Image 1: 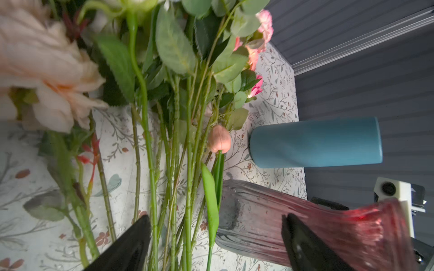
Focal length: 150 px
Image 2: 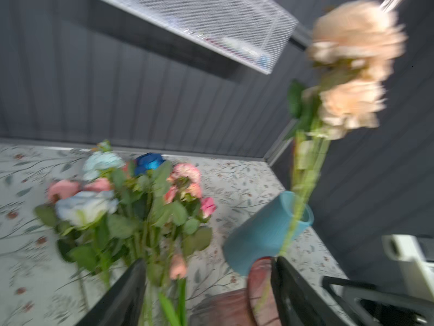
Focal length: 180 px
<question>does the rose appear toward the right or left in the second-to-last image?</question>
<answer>left</answer>
